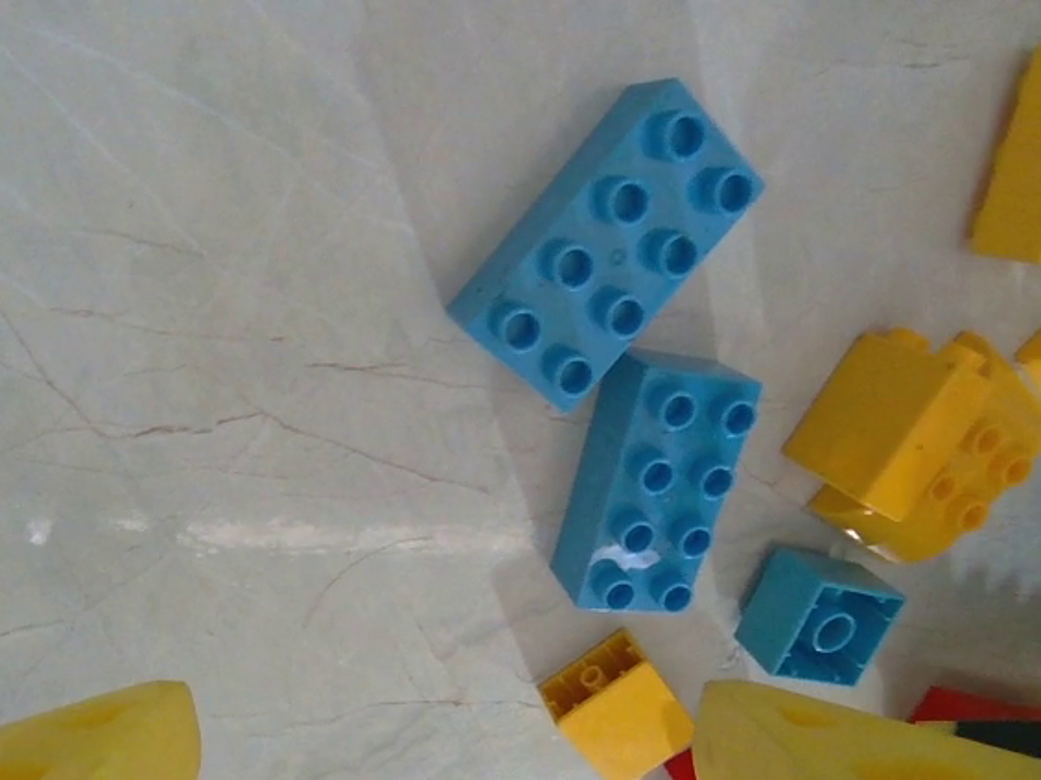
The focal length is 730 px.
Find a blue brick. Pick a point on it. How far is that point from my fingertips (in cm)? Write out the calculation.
Where the fingertips would meet: at (447, 719), depth ≈ 9.3 cm
Blue brick: at (655, 189), depth ≈ 14.4 cm
Forward = object depth − fingertip depth = 14.4 − 9.3 = 5.1 cm
Right of the fingertips ≈ 4.2 cm
Down from the fingertips ≈ -8.6 cm
Straight-line distance = √(forward² + right² + down²) = √(5.1² + 4.2² + (-8.6)²) = 10.8 cm
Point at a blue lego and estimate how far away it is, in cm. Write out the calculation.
Pixel: (675, 415)
Edge pixels: (578, 465), (720, 505)
Apparent size = √((720 − 578)² + (505 − 465)²) = 148 px
Physical size ≈ 3.5 cm
Distance from the camera = focal length × physical size / apparent size = 730 × 3.5 / 148 = 17.3 cm
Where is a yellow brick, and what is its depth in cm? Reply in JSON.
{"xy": [608, 701], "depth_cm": 19.9}
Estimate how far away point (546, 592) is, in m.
0.20
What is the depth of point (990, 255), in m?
0.18
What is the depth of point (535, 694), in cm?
21.4
